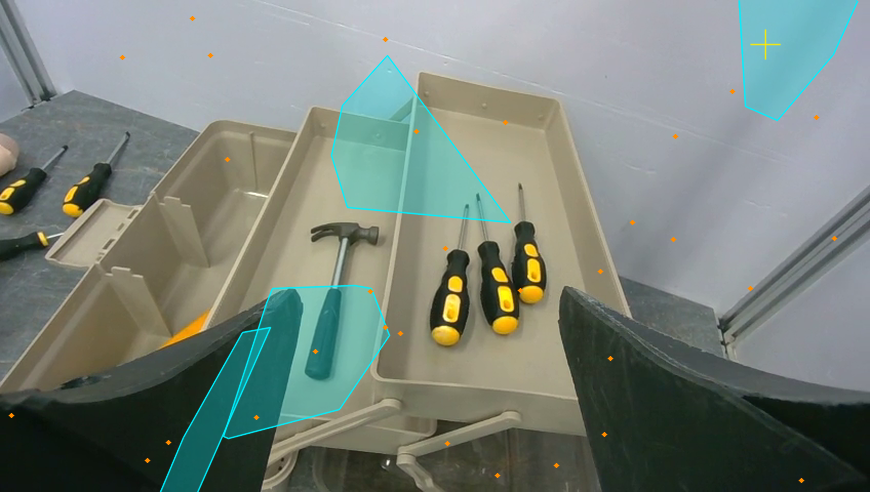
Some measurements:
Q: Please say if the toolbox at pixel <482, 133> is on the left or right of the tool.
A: Right
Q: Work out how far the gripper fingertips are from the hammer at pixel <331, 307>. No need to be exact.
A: 24 cm
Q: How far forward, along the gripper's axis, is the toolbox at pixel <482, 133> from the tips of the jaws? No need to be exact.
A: 34 cm
